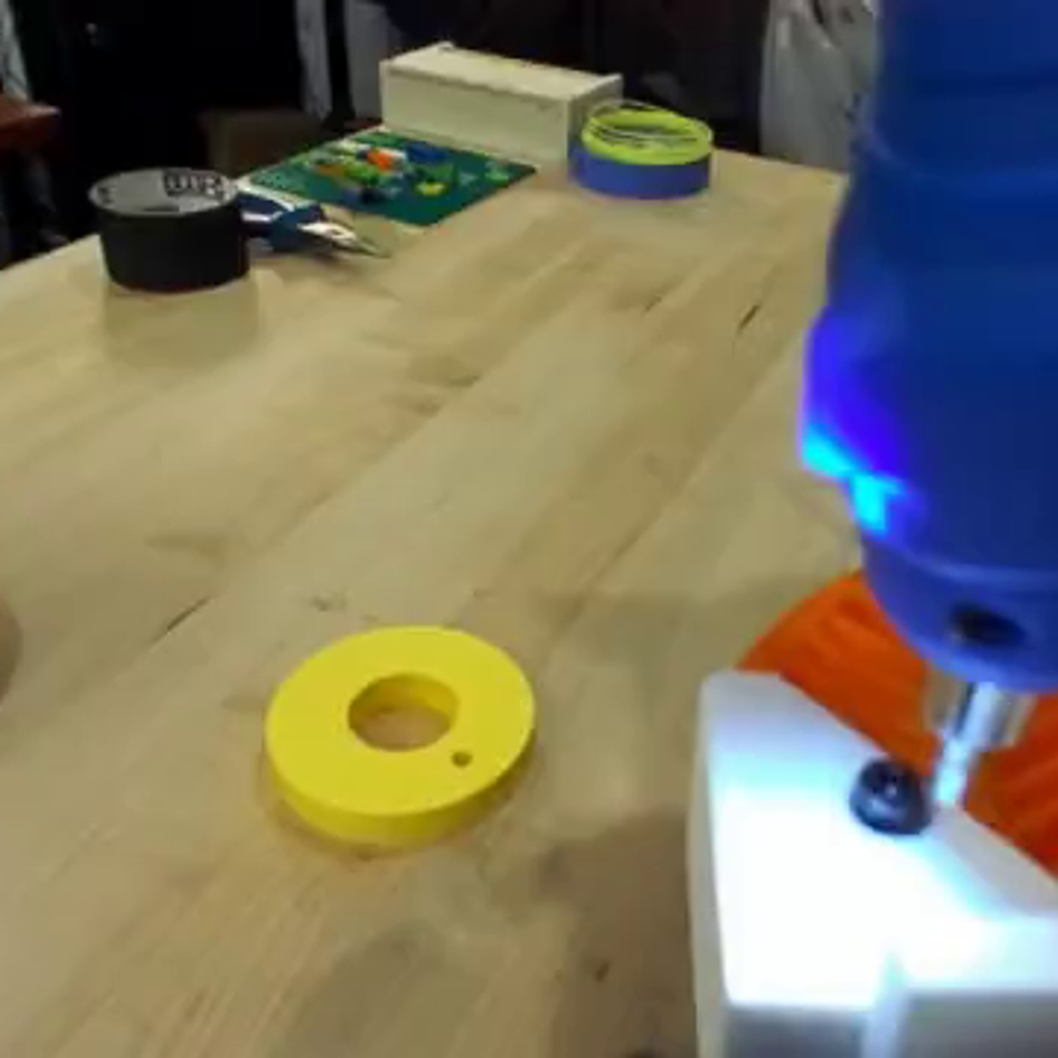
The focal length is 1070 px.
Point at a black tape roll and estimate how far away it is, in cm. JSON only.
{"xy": [174, 248], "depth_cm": 64.4}
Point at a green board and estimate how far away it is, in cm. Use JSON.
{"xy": [448, 177], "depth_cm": 85.4}
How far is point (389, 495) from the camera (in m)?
0.499
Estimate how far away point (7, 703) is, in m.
0.376
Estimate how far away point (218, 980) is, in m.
0.299
